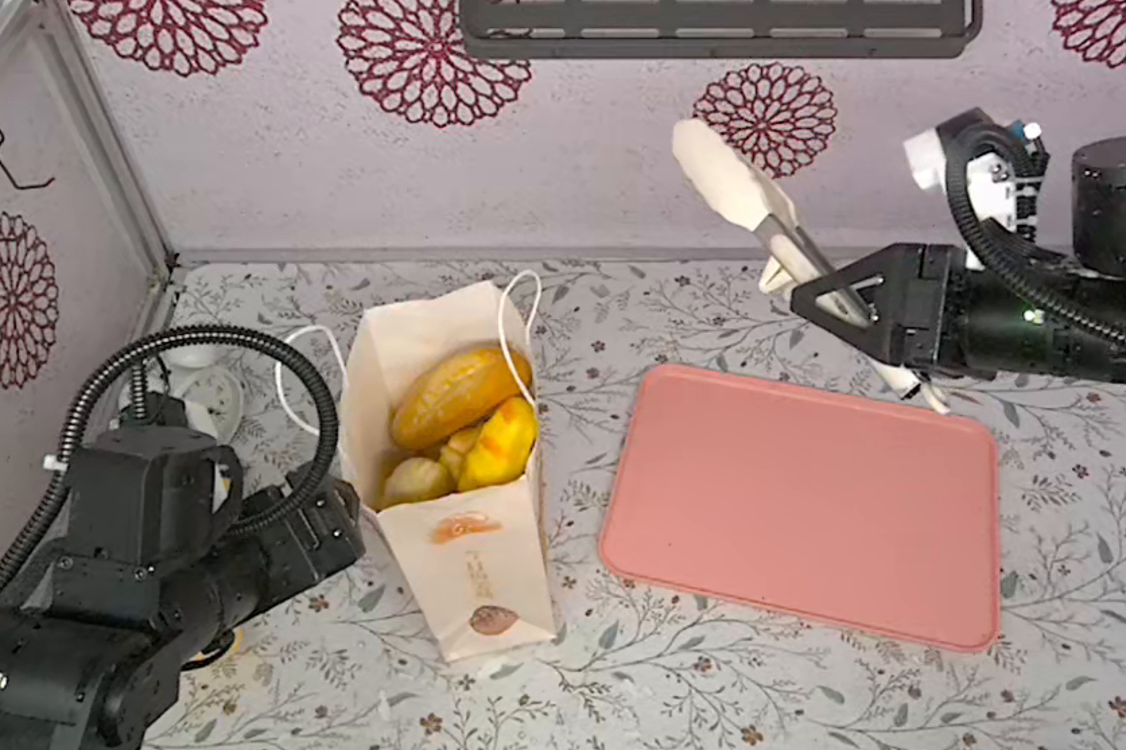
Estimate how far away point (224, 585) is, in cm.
54.6
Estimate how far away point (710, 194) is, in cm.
63.9
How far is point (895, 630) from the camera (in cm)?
92.3
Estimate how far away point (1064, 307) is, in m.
0.435
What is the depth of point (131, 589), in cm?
47.1
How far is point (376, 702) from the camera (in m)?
0.890
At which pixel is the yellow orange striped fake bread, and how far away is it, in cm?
(508, 438), 79.5 cm
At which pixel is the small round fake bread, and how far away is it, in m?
(415, 478), 0.807 m
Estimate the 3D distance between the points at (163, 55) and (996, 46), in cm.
88.7
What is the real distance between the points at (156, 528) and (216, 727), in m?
0.480
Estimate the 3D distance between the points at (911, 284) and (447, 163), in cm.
75.2
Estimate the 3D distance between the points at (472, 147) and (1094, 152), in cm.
80.5
